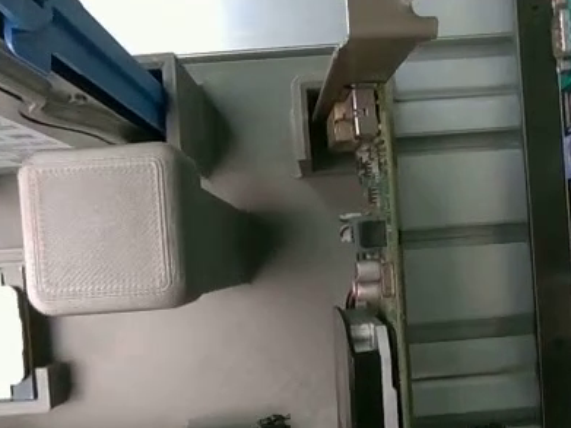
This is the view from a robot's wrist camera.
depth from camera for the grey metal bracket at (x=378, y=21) 11.9 centimetres
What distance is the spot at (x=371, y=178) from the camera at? 17.7 centimetres
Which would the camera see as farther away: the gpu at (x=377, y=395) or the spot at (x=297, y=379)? The spot at (x=297, y=379)
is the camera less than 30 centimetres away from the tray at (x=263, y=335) Yep
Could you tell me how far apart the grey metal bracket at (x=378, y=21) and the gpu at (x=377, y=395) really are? 9.7 centimetres
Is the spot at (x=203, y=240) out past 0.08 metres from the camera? Yep
